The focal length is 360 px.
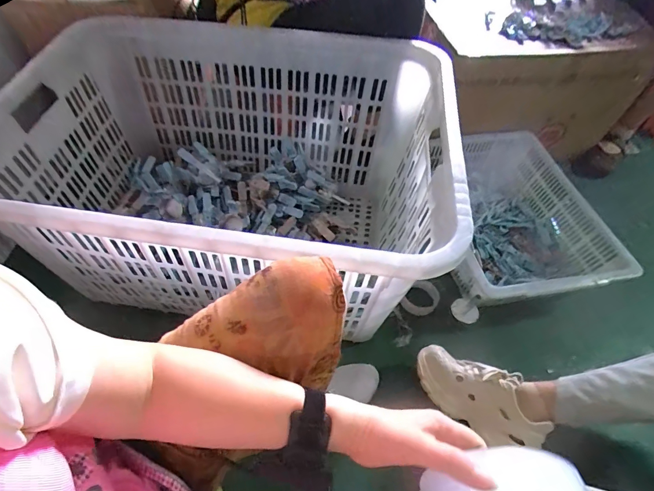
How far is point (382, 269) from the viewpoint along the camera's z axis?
1.557 feet

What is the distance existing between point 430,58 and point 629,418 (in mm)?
746

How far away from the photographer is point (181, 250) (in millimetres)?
547

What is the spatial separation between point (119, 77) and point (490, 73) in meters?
0.932

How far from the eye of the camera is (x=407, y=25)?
81.2cm

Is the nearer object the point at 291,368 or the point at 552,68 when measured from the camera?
the point at 291,368

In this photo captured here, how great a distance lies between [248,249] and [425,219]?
0.329 meters

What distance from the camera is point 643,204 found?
1.232 meters

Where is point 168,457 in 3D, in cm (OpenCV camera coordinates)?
(-16.7, 22.2, 34.7)

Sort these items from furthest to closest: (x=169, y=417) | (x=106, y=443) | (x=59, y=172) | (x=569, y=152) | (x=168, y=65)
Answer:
(x=569, y=152)
(x=168, y=65)
(x=59, y=172)
(x=106, y=443)
(x=169, y=417)

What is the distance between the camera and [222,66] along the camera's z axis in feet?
2.852

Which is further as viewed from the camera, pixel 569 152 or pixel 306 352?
pixel 569 152

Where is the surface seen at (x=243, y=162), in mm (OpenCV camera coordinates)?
(-251, -233, 1053)

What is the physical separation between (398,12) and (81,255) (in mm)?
757

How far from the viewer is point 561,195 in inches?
42.28

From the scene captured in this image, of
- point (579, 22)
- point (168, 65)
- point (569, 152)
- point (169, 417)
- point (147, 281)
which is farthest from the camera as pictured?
point (569, 152)

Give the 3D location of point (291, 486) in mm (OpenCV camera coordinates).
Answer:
(-72, 472, 668)

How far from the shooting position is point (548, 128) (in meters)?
1.177

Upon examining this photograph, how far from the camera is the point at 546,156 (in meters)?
1.107

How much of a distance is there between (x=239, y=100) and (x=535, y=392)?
0.910m

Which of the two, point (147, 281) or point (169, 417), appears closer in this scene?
point (169, 417)

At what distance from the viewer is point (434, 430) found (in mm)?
312

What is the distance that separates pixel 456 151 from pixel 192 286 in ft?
1.660
